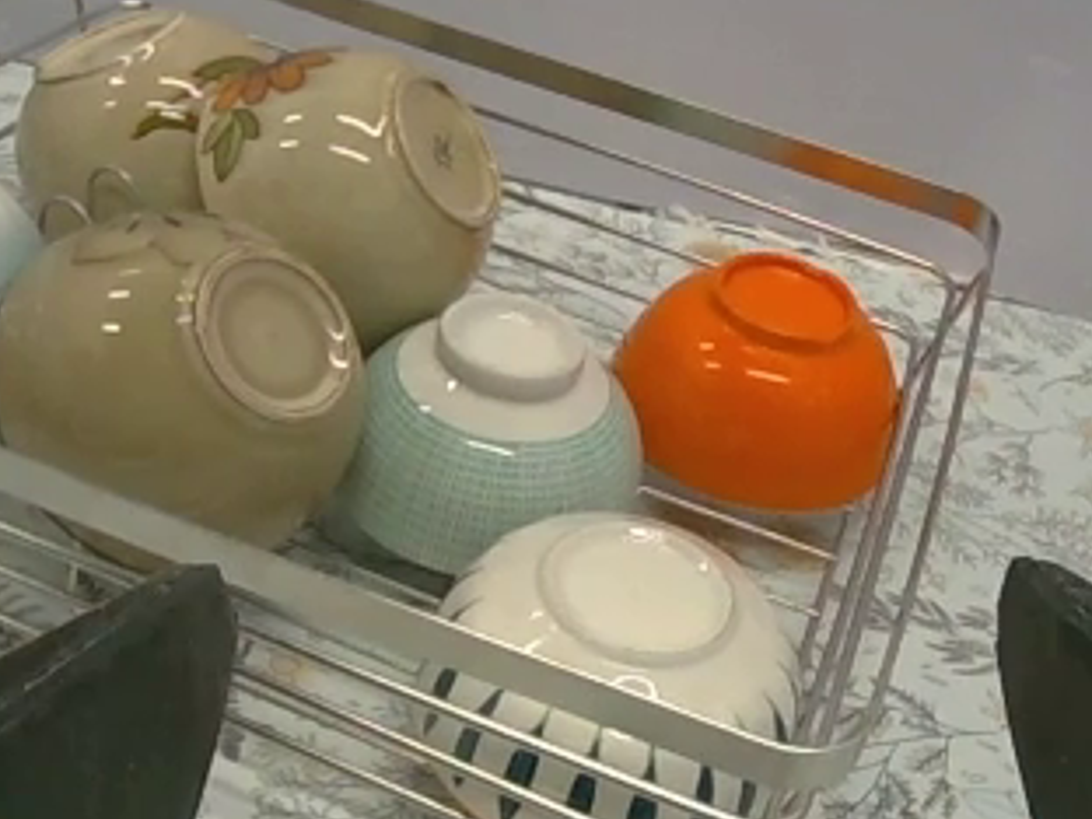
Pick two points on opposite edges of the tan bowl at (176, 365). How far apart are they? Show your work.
True size ≈ 10.2 cm
Edges: (9, 293), (358, 429)
Size in pixels = √((358 - 9)² + (429 - 293)²) = 375 px
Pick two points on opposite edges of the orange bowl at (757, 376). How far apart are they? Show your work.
True size ≈ 9.3 cm
Edges: (715, 268), (805, 508)
Size in pixels = √((805 - 715)² + (508 - 268)²) = 256 px
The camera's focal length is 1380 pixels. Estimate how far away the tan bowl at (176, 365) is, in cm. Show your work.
Distance = focal length · true size / size in pixels = 1380 · 10.2 / 375 = 37.5 cm
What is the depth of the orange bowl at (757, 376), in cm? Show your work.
Distance = focal length · true size / size in pixels = 1380 · 9.3 / 256 = 50.1 cm
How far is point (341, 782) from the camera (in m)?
0.405
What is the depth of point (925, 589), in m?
0.522
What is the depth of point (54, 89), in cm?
48.5
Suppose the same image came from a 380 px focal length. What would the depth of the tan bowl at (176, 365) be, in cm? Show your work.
Distance = focal length · true size / size in pixels = 380 · 10.2 / 375 = 10.3 cm
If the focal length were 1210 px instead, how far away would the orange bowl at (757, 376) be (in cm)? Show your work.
Distance = focal length · true size / size in pixels = 1210 · 9.3 / 256 = 44.0 cm
